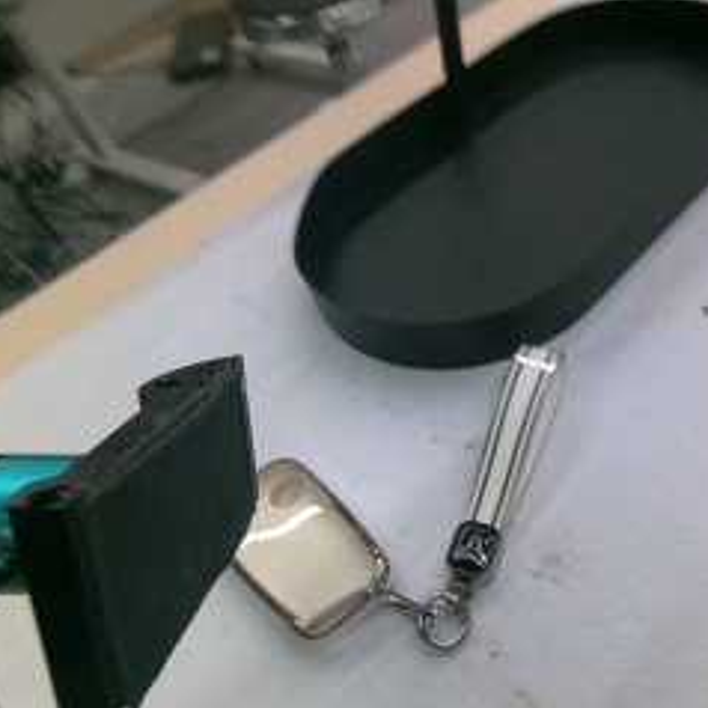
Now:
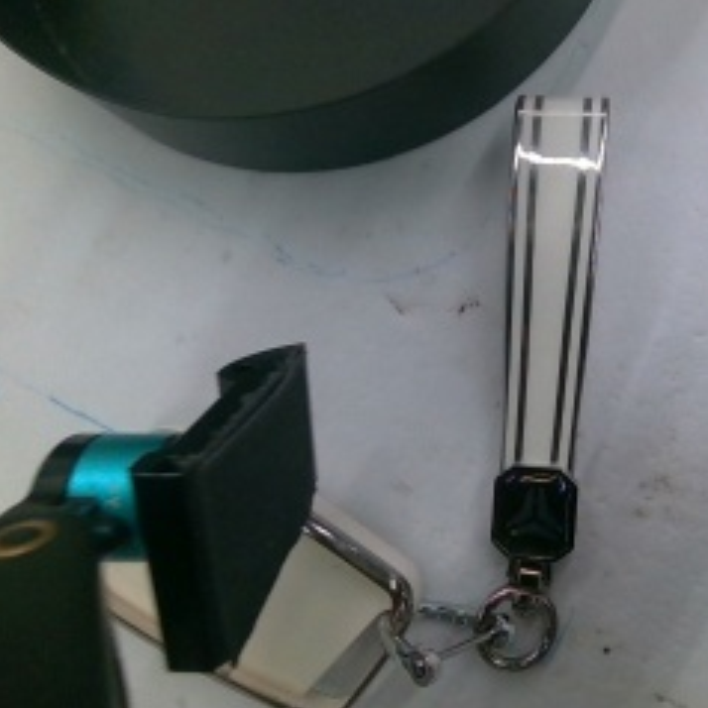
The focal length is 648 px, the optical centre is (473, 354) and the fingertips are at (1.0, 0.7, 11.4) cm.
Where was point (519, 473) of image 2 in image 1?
[471, 526]
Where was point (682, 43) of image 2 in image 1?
[618, 347]
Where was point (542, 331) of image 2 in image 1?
[502, 453]
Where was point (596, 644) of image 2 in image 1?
[490, 649]
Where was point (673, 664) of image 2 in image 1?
[535, 675]
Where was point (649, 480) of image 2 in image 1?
[548, 556]
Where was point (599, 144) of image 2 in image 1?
[553, 363]
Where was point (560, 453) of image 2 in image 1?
[497, 520]
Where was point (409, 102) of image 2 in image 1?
[466, 337]
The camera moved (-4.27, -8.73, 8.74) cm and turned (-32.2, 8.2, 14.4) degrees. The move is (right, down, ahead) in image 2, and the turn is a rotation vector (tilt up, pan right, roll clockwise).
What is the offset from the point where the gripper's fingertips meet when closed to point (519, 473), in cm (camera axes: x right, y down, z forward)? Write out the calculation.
Match in image 1: (471, 526)
Lens distortion: small
With the camera's turn undone = (471, 526) rotated by (32.2, -8.2, -14.4) degrees = (372, 162)
Shift in y = 162 − 473 = -311 px
Pixels from centre = 162 − 354 = -192 px
Depth = (focal length × move down − pixels from centre × move ahead) ÷ shift = (648 × (-8.73) − (-192) × 8.74) ÷ (-311) = (-5657.04 − (-1678.08)) ÷ (-311) = -3978.96 ÷ (-311) = 12.8 cm
Right of the camera = (x − centre x) × depth ÷ focal length = (519 − 473) × 12.8 ÷ 648 = 0.9 cm
Down from the camera = (y − centre y) × depth ÷ focal length = (473 − 354) × 12.8 ÷ 648 = 2.4 cm
Offset = (right, down, depth) − fingertips = (0.9, 2.4, 12.8) − (1.0, 0.7, 11.4) = (-0.1, 1.7, 1.4) cm
Between the fingers? no
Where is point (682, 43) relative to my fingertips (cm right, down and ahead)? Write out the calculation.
Match in image 1: (618, 347)
Lens distortion: small
With the camera's turn undone = (618, 347) rotated by (32.2, -8.2, -14.4) degrees = (481, -89)
Shift in x = 481 − 682 = -201 px
Pixels from centre = 481 − 473 = 8 px
Depth = (focal length × move right − pixels from centre × move ahead) ÷ shift = (648 × (-4.27) − 8 × 8.74) ÷ (-201) = (-2766.96 − 69.92) ÷ (-201) = -2836.88 ÷ (-201) = 14.1 cm
Right of the camera = (x − centre x) × depth ÷ focal length = (682 − 473) × 14.1 ÷ 648 = 4.5 cm
Down from the camera = (y − centre y) × depth ÷ focal length = (43 − 354) × 14.1 ÷ 648 = -6.8 cm
Offset = (right, down, depth) − fingertips = (4.5, -6.8, 14.1) − (1.0, 0.7, 11.4) = (3.5, -7.5, 2.7) cm
Between the fingers? no
